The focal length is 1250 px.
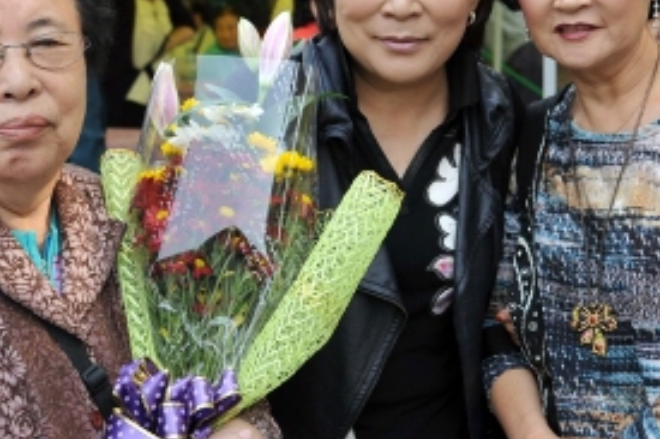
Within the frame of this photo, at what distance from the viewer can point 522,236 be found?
2.21 metres

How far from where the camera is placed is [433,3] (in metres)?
2.16

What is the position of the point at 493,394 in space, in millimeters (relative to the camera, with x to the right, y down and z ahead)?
(288, 309, 2213)

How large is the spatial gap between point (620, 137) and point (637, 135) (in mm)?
30

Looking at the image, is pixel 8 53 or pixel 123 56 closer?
pixel 8 53

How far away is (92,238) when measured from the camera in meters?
1.81

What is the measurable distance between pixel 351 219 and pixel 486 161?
51cm

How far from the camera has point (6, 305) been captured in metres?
1.65

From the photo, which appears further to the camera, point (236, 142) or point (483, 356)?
point (483, 356)

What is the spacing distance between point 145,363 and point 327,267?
30 centimetres

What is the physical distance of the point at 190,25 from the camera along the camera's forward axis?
6.55 metres

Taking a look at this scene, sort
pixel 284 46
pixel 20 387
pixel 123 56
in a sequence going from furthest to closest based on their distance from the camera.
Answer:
pixel 123 56 > pixel 284 46 > pixel 20 387

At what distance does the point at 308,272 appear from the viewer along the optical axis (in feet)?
5.96

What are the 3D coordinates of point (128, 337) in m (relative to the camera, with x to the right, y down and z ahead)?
(-0.29, 0.17, 1.78)

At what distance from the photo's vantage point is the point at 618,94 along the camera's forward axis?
6.85 feet

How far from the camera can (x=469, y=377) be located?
2.27 meters

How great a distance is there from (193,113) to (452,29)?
57 centimetres

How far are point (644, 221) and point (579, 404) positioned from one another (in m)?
0.33

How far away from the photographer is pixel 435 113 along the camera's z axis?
2.37 m

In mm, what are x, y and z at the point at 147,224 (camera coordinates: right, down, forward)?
(-266, 7, 1822)

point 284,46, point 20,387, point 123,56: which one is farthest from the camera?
point 123,56

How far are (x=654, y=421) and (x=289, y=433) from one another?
64 cm

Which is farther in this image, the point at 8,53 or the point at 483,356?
the point at 483,356
